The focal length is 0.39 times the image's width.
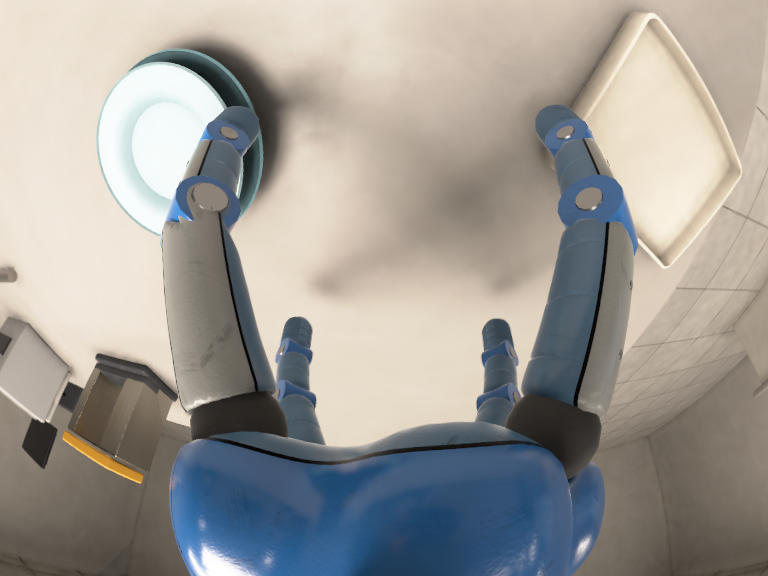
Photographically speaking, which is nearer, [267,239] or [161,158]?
[161,158]

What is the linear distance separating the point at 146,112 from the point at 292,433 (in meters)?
0.17

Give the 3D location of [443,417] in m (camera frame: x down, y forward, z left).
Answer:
(0.175, 0.374, -0.080)

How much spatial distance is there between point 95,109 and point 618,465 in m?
6.94

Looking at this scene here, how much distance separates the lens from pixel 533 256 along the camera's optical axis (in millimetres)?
182

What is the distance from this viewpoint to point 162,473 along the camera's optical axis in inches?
152.45

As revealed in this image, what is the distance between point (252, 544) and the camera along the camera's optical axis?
0.03m

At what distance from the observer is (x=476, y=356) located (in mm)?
266

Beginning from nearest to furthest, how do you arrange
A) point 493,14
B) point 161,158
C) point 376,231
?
point 493,14 → point 161,158 → point 376,231

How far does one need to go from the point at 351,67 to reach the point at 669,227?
238 millimetres

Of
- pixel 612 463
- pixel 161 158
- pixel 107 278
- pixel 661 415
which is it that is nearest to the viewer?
pixel 161 158

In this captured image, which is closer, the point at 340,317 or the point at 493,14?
the point at 493,14

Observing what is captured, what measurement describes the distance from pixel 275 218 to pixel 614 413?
159.05 inches

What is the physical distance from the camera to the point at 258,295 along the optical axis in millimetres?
220

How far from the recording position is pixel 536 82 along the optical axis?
0.11 m

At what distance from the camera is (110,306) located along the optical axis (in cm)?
24.7

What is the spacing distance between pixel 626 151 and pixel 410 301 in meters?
0.18

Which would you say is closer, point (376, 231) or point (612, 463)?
point (376, 231)

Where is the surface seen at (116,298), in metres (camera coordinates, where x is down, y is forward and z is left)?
(0.011, 0.236, 0.293)

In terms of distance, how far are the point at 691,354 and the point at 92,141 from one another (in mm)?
3713

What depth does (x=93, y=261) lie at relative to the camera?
19.9cm

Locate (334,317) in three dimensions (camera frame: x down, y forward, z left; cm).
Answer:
(2.3, 23.3, 3.9)

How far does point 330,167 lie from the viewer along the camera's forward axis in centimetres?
14.8
